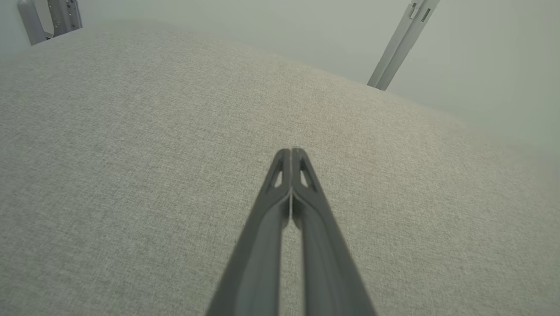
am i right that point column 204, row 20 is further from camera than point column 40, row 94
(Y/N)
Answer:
Y
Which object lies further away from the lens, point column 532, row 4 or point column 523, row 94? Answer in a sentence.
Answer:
Seen from the camera, of point column 532, row 4 and point column 523, row 94 the further one is point column 523, row 94.
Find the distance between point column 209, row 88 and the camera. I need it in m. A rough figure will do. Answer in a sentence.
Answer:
Point column 209, row 88 is at a depth of 0.29 meters.
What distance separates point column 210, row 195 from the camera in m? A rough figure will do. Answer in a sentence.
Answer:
The distance from the camera to point column 210, row 195 comes out to 0.19 meters.
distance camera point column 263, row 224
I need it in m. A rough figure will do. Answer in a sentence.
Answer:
Point column 263, row 224 has a depth from the camera of 0.07 meters.
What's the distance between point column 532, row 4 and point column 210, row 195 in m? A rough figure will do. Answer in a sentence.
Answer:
The distance from point column 532, row 4 to point column 210, row 195 is 0.92 meters.
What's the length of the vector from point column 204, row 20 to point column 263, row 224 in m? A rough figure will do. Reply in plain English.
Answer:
Straight-line distance, point column 204, row 20 to point column 263, row 224: 0.80 meters.
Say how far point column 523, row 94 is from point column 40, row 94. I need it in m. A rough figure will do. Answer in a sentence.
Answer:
Between point column 523, row 94 and point column 40, row 94, the distance is 1.13 meters.
